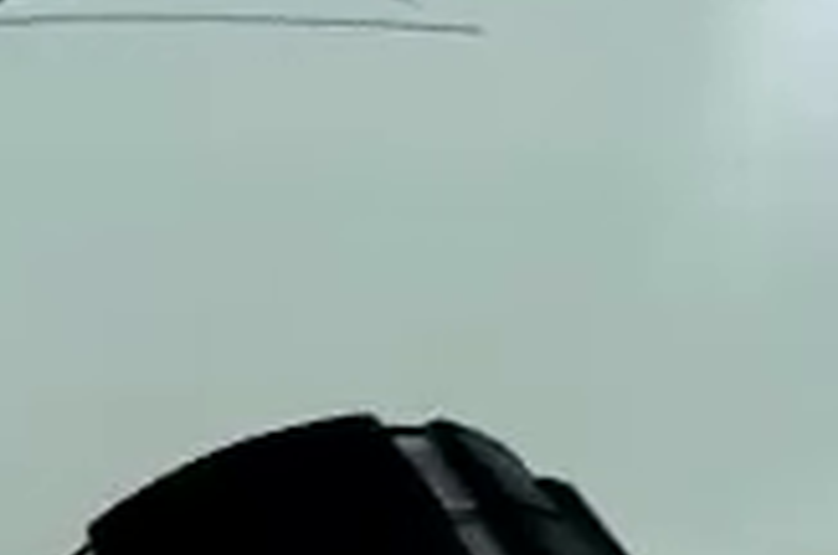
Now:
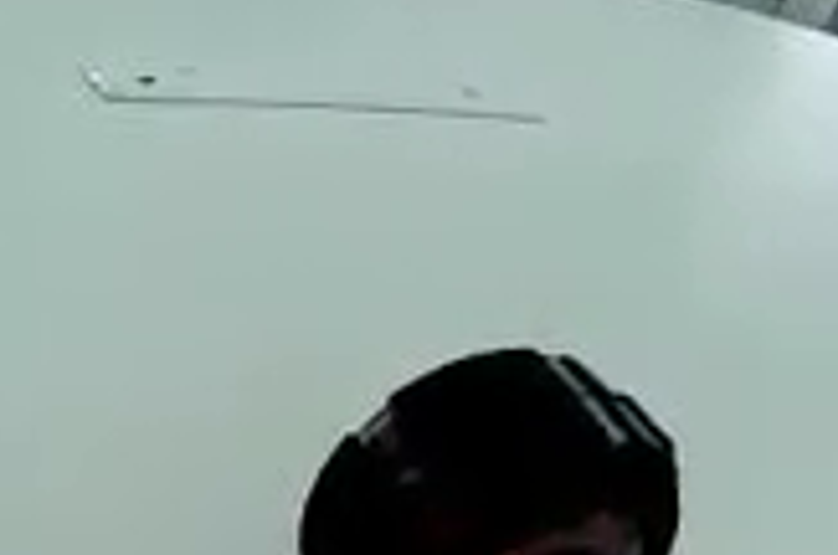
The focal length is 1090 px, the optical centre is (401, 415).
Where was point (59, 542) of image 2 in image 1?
out of view
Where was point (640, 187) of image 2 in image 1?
[606, 109]
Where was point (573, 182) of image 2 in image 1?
[522, 103]
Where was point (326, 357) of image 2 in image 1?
[149, 362]
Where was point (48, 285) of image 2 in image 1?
out of view
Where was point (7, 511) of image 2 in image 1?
out of view
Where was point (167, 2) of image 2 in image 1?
out of view
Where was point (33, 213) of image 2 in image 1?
out of view
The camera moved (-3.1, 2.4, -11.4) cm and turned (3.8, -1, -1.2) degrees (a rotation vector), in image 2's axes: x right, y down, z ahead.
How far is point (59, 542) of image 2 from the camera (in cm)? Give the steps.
Match in image 1: out of view, so can't triangulate
Estimated depth ≈ 27.0 cm
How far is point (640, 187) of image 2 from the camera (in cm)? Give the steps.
Match in image 1: (606, 109)
Lens distortion: too large to triangulate
Estimated depth ≈ 64.3 cm
